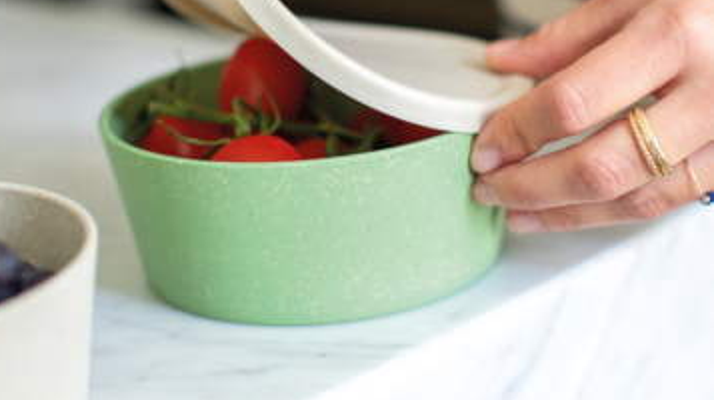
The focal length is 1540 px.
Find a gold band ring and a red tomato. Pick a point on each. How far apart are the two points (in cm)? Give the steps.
Gold band ring: at (649, 141), depth ≈ 50.8 cm
Red tomato: at (257, 151), depth ≈ 50.4 cm
Difference across the image ≈ 12.9 cm
Depth difference = 50.8 - 50.4 = 0.4 cm
Distance = √(difference across the image² + depth difference²) = √(12.9² + 0.4²) = 12.9 cm
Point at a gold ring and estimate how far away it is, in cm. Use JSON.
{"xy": [643, 147], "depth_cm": 50.8}
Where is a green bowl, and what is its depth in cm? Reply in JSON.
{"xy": [301, 223], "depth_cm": 49.2}
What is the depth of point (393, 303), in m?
0.509
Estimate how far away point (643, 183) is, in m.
0.512
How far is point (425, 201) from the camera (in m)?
0.504
